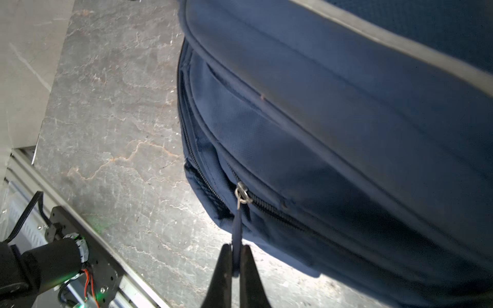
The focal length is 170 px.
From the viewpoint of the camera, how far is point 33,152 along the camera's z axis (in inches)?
15.69

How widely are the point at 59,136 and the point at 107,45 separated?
0.658ft

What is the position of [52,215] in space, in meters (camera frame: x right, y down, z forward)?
(-0.357, 0.110, 0.334)

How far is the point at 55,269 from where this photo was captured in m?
0.261

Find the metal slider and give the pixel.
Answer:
(242, 195)

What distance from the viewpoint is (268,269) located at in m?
0.200

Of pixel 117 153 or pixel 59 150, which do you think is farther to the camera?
pixel 59 150

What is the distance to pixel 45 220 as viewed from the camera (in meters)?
0.322

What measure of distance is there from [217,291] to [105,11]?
444mm

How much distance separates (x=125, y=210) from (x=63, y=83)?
0.286m

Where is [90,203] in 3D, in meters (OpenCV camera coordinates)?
(-0.265, 0.084, 0.312)

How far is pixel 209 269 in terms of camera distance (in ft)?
0.745

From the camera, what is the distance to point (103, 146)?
11.93 inches

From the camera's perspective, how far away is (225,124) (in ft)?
0.402

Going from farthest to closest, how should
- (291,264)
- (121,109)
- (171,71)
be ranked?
(121,109) > (171,71) > (291,264)

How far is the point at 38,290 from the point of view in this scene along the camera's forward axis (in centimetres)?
24.1

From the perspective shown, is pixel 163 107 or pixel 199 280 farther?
pixel 163 107

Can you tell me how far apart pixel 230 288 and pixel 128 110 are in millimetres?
304
